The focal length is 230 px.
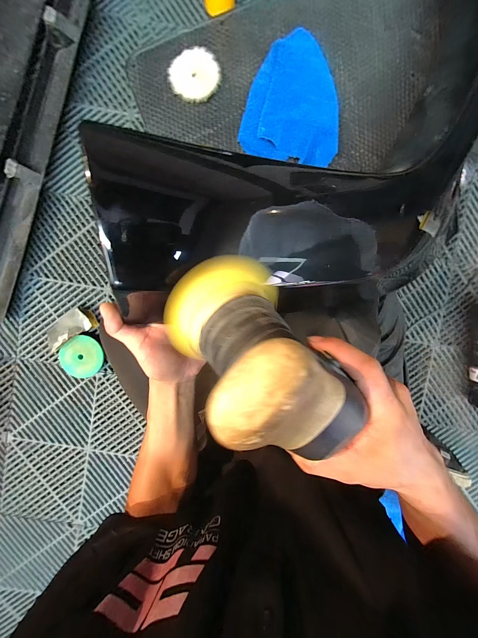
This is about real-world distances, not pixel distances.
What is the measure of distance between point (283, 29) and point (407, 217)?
0.48 m

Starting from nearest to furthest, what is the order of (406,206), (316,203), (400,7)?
(316,203), (406,206), (400,7)

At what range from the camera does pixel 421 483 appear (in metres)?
0.19

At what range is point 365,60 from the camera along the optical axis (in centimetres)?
49.8

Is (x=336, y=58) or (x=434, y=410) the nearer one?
(x=336, y=58)

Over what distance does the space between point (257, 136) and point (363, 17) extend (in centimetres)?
33.7

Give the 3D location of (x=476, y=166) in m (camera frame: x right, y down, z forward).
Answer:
(0.551, -0.352, 0.534)

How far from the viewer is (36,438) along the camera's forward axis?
574 millimetres

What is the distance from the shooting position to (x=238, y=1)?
49.7 centimetres

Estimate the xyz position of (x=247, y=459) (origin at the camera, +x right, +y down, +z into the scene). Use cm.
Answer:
(1.2, 21.6, 35.5)

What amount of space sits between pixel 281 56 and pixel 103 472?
101.2cm

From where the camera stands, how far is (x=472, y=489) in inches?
22.87

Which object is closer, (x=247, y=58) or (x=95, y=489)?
(x=247, y=58)

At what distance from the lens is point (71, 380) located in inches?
21.93

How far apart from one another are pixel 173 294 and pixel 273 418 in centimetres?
13.3

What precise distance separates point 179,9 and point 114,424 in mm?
949

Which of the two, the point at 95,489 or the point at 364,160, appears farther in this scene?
the point at 95,489

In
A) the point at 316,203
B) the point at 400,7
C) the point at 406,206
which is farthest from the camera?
the point at 400,7

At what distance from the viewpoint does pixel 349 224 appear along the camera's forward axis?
250 millimetres

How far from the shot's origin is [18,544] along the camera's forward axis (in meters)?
0.59

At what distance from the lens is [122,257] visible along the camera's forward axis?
0.33 metres

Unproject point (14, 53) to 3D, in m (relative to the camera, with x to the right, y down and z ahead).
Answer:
(-0.452, -0.533, 0.463)

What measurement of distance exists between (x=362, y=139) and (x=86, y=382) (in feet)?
2.79
